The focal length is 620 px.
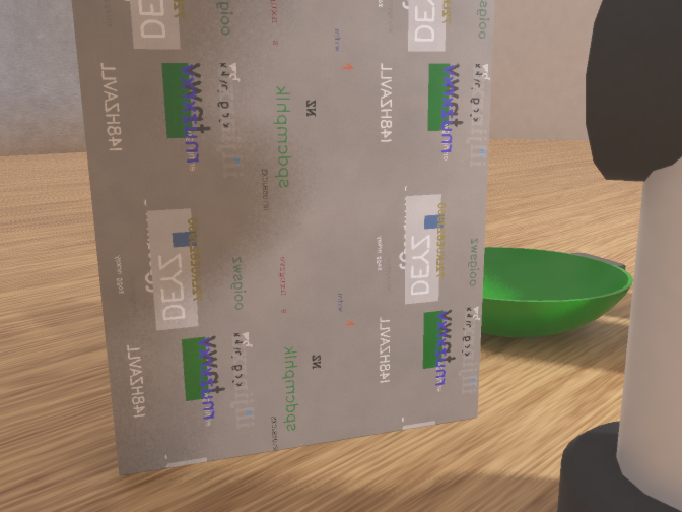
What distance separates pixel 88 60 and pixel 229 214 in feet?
0.280

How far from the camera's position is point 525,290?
547 millimetres

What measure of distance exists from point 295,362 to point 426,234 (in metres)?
0.090

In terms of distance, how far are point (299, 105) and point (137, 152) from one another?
7.4 cm

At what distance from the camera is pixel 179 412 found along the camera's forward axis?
0.941ft

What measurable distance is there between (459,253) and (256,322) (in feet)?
0.356

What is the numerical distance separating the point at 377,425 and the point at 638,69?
0.688 feet

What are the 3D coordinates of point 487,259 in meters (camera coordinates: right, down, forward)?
(0.134, 0.003, 0.569)

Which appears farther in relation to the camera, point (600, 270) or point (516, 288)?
point (516, 288)

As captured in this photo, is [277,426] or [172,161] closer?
[172,161]

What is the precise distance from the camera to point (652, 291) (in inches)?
8.12

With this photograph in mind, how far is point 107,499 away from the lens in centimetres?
26.8

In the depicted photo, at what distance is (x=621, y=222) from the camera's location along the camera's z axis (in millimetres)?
933

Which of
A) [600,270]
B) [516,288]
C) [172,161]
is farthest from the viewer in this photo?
[516,288]

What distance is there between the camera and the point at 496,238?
831 millimetres

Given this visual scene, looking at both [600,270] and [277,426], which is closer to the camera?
[277,426]

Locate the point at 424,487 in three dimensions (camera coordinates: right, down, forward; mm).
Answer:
(38, 104, 278)

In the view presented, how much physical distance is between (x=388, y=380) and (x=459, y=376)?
0.041m

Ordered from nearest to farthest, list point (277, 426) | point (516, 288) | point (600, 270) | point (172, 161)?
point (172, 161) → point (277, 426) → point (600, 270) → point (516, 288)

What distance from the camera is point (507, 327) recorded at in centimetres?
43.1

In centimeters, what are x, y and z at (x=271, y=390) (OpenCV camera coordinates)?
(-3.4, 6.6, 29.9)

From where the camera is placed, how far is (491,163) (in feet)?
6.828

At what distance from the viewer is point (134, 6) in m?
0.246
